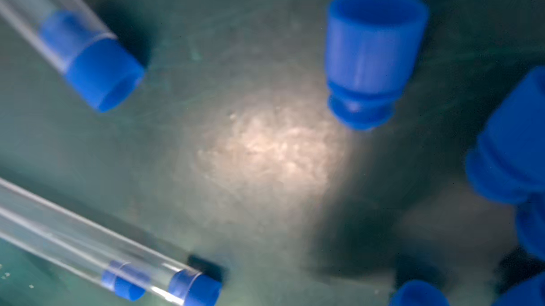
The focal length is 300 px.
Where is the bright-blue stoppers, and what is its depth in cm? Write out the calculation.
Pixel: (373, 54)
Opposite edges: (325, 45), (413, 71)
Span in pixels = √((413 - 325)² + (71 - 45)²) = 92 px
Real span ≈ 1.6 cm
Distance from the camera = focal length × real span / span in pixels = 300 × 1.6 / 92 = 5.2 cm
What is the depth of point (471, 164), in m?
0.061
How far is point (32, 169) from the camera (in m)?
0.140
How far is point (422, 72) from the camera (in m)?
0.061
